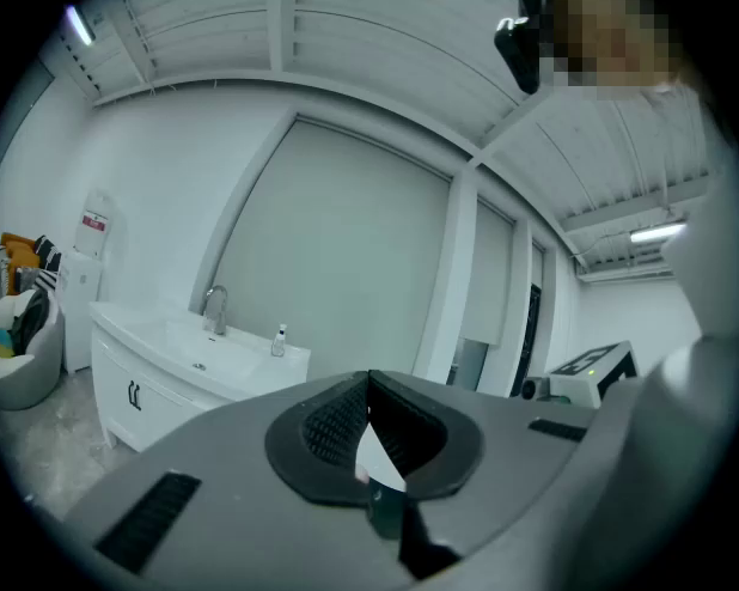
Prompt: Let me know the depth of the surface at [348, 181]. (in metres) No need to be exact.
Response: 1.22 metres.

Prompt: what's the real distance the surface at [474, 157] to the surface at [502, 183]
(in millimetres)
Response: 557 millimetres.

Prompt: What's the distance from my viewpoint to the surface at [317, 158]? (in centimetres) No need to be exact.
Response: 115 centimetres.

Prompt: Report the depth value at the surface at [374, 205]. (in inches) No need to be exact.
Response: 50 inches.

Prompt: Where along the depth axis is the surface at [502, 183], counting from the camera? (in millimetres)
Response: 1520 millimetres.

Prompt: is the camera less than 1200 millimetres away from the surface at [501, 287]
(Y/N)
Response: N.

